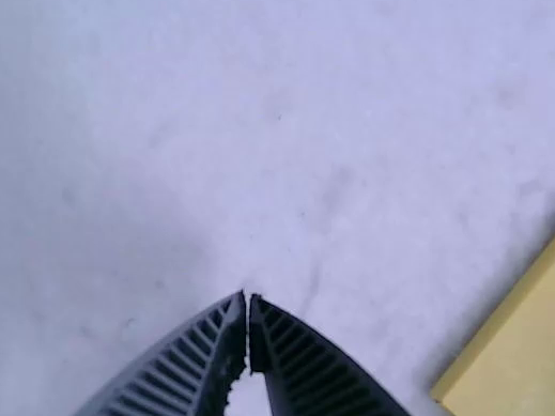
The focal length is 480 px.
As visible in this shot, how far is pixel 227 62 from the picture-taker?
0.524 feet

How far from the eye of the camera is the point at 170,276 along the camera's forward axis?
15.6 cm

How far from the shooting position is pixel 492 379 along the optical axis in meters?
0.149

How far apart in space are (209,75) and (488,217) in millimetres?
102

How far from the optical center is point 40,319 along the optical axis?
0.506 feet

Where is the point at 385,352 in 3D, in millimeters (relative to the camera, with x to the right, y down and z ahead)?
(35, 47, 155)

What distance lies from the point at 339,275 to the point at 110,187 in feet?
0.261

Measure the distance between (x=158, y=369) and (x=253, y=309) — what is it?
32 millimetres

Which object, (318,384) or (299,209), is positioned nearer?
(318,384)

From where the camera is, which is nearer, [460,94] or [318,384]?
[318,384]

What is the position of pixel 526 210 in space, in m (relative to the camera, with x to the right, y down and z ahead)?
(0.081, 0.001, 0.159)

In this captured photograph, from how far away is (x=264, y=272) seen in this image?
6.14 inches

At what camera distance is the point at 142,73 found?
159 millimetres

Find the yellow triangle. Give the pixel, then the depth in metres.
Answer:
[541,373], 0.150 metres

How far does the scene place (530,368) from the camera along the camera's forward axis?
0.150m

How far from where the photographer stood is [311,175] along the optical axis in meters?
0.158

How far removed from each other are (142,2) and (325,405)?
13.6 cm
